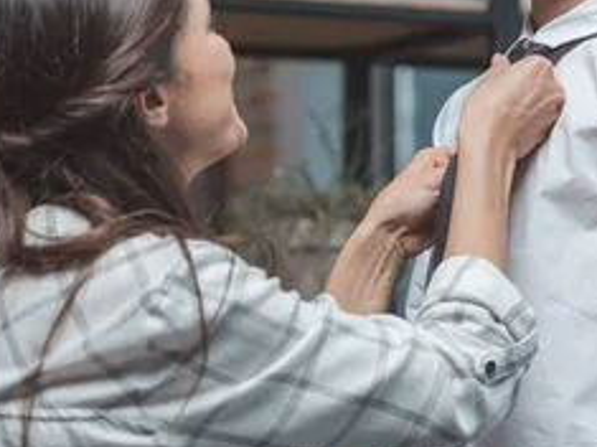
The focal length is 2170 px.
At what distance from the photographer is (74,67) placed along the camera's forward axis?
4.81ft

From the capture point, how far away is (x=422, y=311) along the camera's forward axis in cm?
153

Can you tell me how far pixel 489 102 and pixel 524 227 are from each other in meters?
0.13

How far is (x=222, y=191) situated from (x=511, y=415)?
3663 mm

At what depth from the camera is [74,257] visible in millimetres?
1419

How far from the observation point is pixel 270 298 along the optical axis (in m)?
1.43

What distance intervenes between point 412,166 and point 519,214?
3.9 inches

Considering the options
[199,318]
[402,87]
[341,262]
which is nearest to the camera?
[199,318]

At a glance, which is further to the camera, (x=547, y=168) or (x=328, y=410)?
(x=547, y=168)

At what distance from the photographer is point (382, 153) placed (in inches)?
155

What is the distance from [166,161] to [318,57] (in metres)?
2.06

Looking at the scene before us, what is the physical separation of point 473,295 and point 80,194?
0.94 feet

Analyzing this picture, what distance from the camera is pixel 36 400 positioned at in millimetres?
1412

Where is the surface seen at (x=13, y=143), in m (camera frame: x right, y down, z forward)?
(-0.20, -0.06, 1.49)

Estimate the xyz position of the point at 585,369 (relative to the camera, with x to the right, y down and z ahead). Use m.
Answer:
(0.23, 0.12, 1.76)

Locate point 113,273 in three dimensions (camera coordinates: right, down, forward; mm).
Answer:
(-120, 32, 1409)

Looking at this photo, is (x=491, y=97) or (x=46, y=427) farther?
(x=491, y=97)

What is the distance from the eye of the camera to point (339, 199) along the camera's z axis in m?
3.16

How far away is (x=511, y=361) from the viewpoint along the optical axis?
153cm

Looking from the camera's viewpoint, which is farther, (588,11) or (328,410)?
(588,11)

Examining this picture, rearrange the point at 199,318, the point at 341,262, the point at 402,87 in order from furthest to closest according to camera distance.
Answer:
1. the point at 402,87
2. the point at 341,262
3. the point at 199,318

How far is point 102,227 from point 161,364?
10 cm

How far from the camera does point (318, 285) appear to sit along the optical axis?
3.07m
